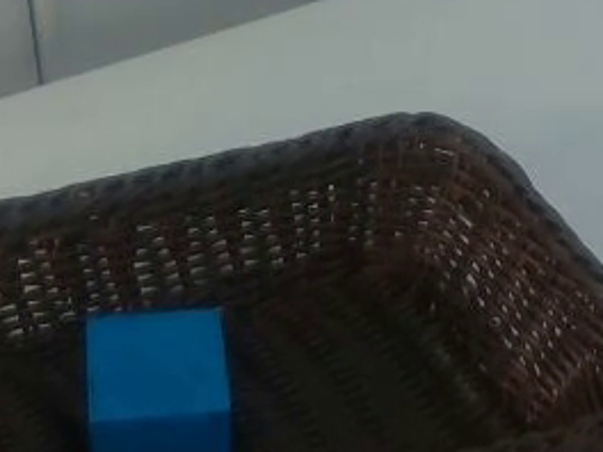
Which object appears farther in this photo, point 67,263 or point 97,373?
point 67,263

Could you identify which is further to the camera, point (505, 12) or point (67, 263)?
point (505, 12)

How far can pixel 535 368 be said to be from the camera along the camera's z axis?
1.809 ft

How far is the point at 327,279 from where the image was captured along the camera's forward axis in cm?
60.6

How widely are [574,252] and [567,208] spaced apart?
128 millimetres

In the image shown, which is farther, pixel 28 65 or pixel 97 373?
pixel 28 65

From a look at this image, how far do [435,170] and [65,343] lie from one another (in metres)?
0.172

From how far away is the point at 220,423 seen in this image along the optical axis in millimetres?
481

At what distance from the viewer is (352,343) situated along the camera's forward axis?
1.901 ft

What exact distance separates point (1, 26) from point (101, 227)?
0.728 ft

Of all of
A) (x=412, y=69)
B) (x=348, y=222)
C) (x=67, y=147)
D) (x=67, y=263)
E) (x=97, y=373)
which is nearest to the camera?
(x=97, y=373)

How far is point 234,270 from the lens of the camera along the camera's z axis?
0.591 metres

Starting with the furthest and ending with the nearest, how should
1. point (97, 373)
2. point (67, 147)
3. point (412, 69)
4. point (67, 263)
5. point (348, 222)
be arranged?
point (412, 69)
point (67, 147)
point (348, 222)
point (67, 263)
point (97, 373)

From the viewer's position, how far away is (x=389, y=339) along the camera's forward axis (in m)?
0.582

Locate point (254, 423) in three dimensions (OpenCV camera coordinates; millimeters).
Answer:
(-18, 77, 543)

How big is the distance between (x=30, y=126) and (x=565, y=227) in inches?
11.25

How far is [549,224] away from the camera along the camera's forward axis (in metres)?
0.560

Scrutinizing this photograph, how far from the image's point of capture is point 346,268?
610mm

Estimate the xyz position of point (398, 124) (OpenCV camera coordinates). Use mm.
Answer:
(41, -43, 603)

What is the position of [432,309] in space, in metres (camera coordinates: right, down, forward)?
(0.056, 0.035, 0.594)

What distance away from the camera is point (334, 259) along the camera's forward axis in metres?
0.609

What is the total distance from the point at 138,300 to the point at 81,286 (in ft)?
0.085

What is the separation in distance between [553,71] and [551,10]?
0.201ft
